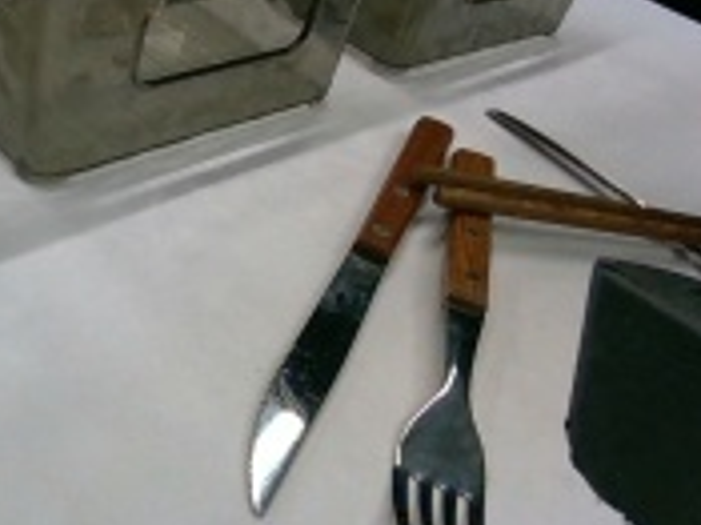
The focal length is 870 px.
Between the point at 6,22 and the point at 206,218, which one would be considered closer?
the point at 6,22

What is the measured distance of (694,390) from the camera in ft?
0.251

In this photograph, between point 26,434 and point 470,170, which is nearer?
point 26,434

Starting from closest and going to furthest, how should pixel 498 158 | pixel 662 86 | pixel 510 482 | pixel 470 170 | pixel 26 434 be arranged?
1. pixel 26 434
2. pixel 510 482
3. pixel 470 170
4. pixel 498 158
5. pixel 662 86

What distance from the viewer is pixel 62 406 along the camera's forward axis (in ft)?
0.696

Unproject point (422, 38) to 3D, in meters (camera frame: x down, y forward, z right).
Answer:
(-0.101, 0.404, 0.030)

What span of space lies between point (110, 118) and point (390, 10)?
0.546 feet

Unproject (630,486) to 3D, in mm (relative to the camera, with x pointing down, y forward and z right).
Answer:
(20, 86, 24)

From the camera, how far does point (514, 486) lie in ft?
0.799

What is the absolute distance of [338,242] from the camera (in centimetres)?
30.3

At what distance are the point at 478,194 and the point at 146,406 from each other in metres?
0.152

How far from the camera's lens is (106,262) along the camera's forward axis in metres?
0.257

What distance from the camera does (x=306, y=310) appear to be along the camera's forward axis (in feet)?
0.887

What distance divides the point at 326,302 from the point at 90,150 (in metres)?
0.093

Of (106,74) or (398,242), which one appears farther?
(398,242)

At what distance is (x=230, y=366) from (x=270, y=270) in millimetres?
46

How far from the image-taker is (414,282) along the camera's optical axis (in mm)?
298

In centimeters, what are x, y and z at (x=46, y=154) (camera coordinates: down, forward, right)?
(-3.5, 26.7, -9.8)

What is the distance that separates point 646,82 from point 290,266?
0.281 m

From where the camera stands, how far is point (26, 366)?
0.218 metres

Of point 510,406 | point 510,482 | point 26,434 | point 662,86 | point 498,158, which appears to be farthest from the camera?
point 662,86

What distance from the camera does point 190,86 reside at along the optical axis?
297 mm

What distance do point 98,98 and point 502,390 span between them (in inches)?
5.98
